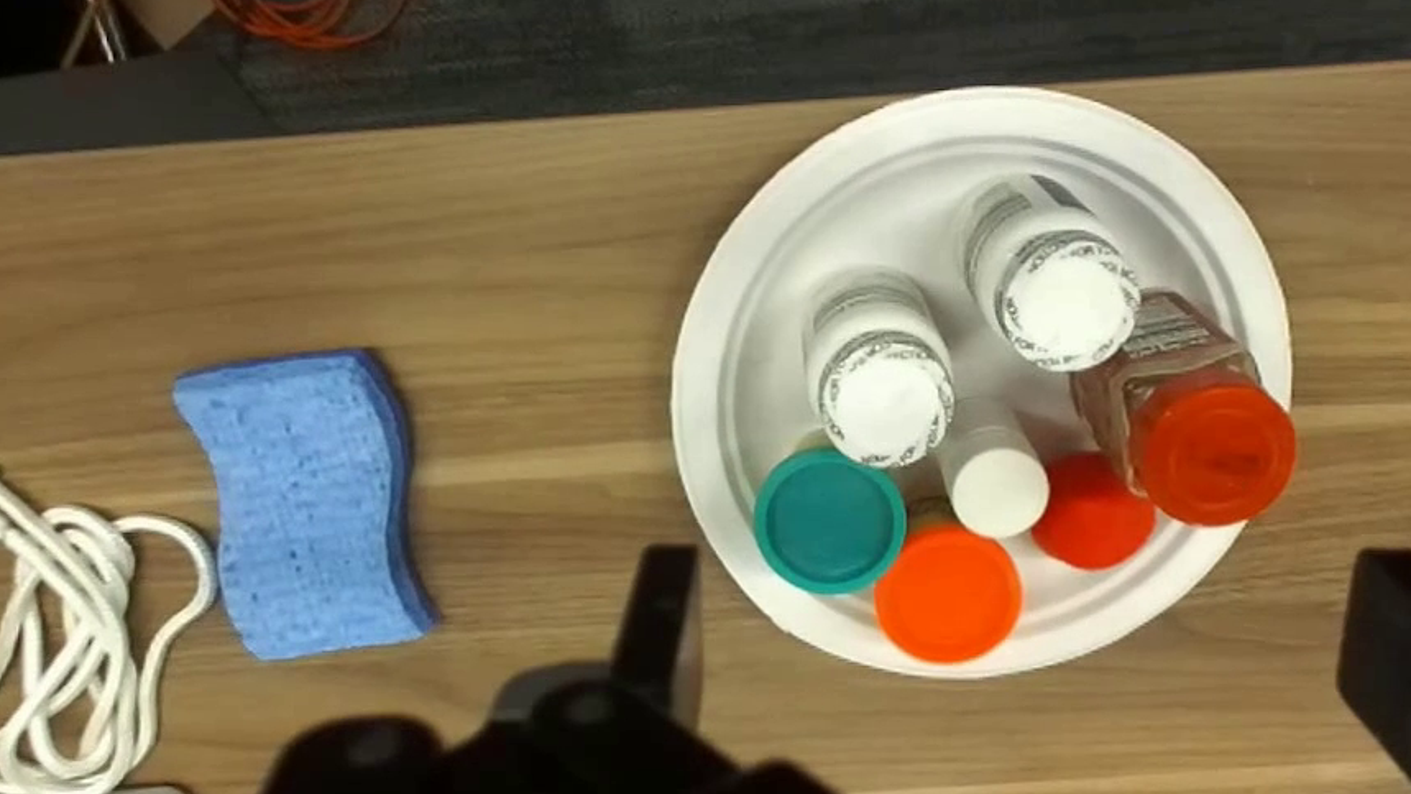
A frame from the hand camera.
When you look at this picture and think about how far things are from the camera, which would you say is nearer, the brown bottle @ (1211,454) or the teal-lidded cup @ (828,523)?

brown bottle

